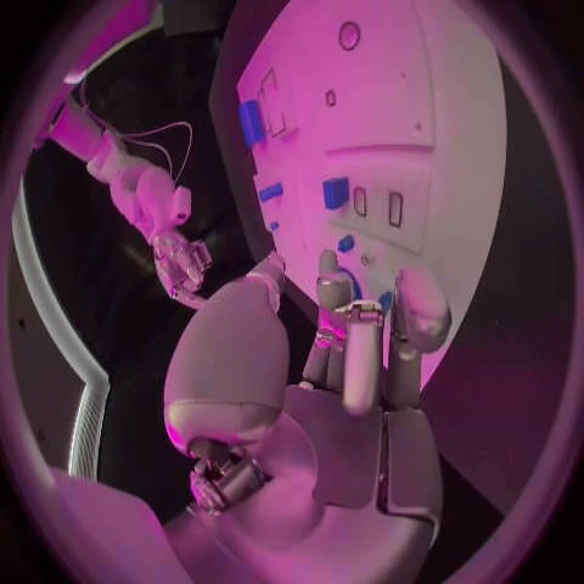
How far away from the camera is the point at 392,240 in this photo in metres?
0.13

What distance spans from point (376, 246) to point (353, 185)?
5.4 cm

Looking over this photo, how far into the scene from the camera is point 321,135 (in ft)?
0.47

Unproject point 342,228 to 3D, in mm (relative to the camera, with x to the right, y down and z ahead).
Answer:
(57, -59, 185)

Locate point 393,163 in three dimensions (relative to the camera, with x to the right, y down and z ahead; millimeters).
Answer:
(78, -80, 101)

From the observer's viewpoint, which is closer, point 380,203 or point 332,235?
point 380,203

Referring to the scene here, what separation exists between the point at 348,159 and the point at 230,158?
1.345 feet

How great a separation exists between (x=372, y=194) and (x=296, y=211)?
0.14 m

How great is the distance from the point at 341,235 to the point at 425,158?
118 mm

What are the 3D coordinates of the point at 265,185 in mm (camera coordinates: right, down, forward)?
(-51, -158, 285)

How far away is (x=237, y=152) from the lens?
345mm

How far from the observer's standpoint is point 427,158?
0.08 meters

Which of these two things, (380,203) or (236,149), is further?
(236,149)

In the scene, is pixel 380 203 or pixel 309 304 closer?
pixel 380 203

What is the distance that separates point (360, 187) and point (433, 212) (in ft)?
0.22

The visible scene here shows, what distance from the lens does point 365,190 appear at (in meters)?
0.13

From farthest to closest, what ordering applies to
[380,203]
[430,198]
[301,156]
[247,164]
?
1. [247,164]
2. [301,156]
3. [380,203]
4. [430,198]

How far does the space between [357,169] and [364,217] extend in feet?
0.12

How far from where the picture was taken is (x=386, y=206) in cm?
12.1

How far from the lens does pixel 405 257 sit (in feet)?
0.42

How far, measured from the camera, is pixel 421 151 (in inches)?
3.15

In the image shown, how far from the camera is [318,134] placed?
0.479ft

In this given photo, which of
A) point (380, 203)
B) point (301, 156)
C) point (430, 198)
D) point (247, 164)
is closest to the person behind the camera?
point (430, 198)
